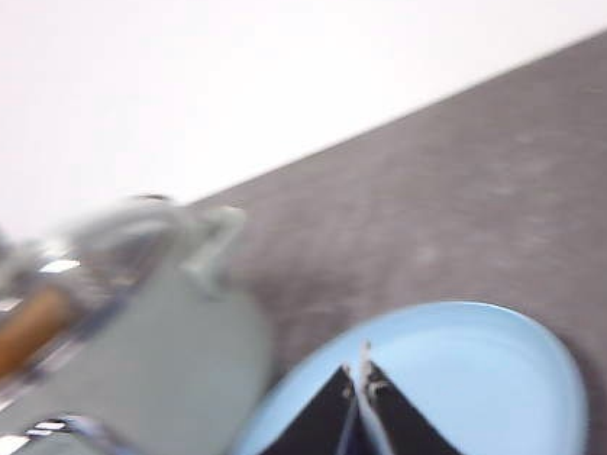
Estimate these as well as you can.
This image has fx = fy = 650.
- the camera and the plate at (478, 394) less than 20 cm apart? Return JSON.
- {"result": false}
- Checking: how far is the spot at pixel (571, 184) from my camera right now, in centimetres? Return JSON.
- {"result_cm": 47.6}
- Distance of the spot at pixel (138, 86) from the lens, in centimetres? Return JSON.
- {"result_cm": 88.6}
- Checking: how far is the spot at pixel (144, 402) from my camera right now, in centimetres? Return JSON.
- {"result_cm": 35.4}
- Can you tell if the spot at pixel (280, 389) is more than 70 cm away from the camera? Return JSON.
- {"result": false}
